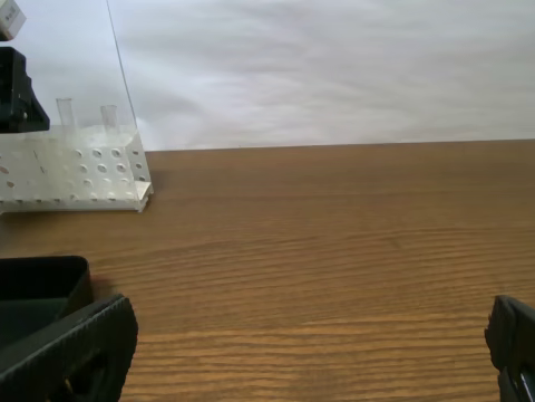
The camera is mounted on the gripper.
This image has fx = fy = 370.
If we only count the gripper's forward direction, how far is the black tray near column 18, row 294 from the fingertips? (in cm) Return JSON.
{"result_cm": 13.7}

Right or left: which way to slide the gripper toward the black tray near column 18, row 294? Return JSON.
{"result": "left"}

